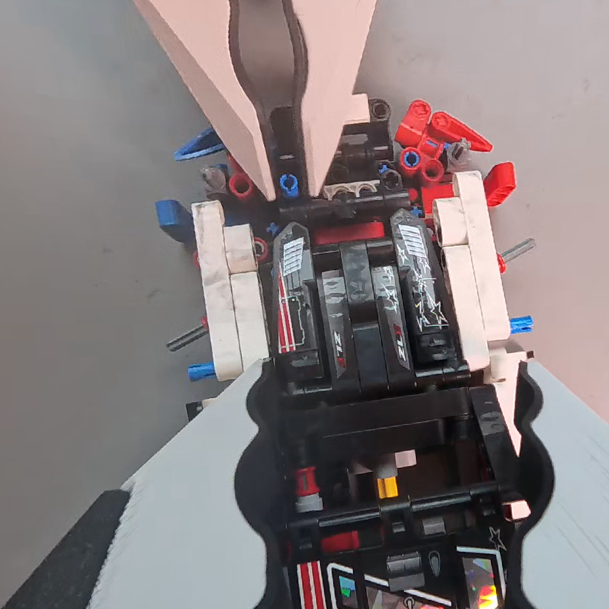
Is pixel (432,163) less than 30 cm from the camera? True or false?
True.
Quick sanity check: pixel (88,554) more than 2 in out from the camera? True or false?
True.
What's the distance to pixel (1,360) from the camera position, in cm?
21.2
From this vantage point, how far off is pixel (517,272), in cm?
20.1
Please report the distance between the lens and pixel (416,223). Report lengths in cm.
16.3
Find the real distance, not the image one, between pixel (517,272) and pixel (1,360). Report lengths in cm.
19.2
